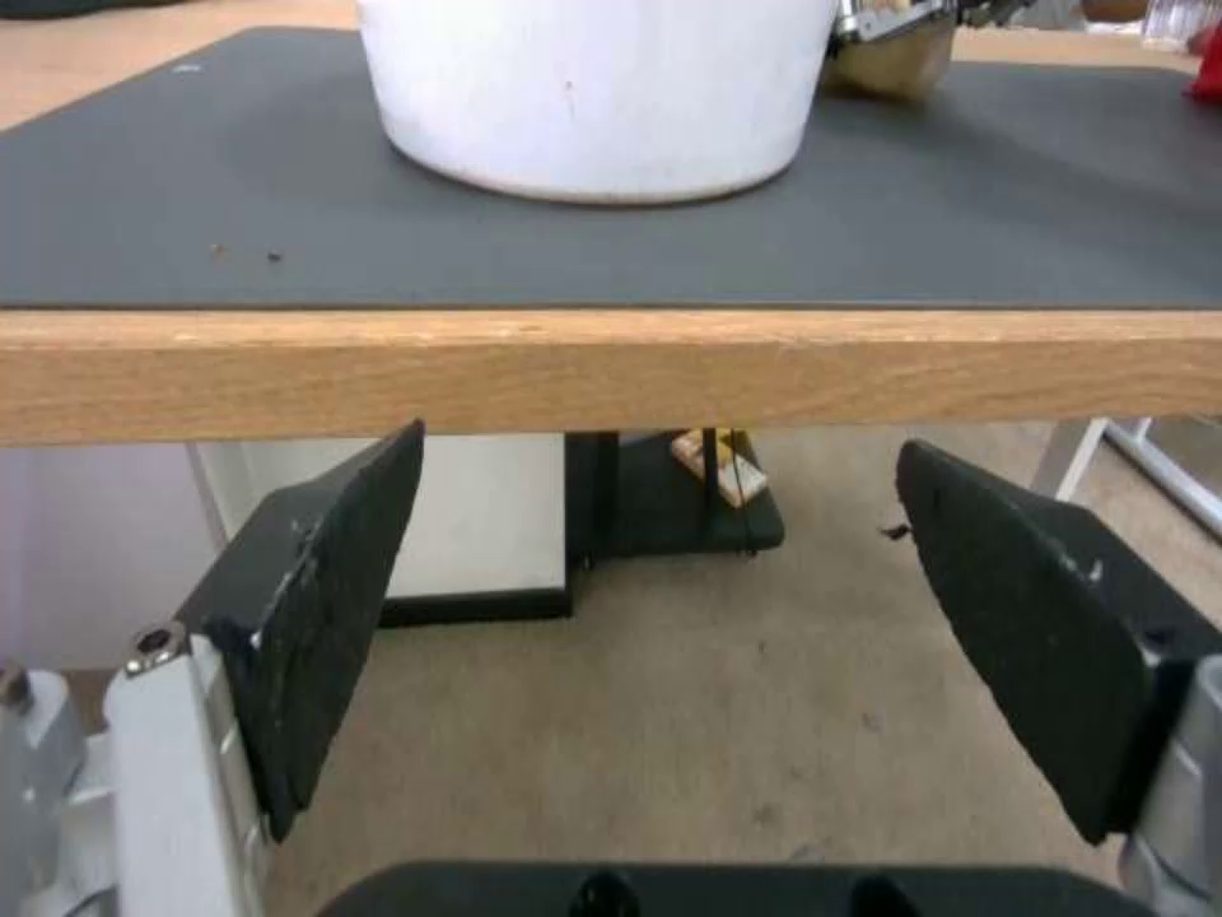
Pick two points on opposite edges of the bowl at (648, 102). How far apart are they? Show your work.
True size: about 17.7 cm
Opposite edges: (377, 102), (812, 102)
Apparent size = 812 - 377 = 435 px
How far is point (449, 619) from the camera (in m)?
1.100
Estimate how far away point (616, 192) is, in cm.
22.5
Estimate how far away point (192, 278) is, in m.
0.182
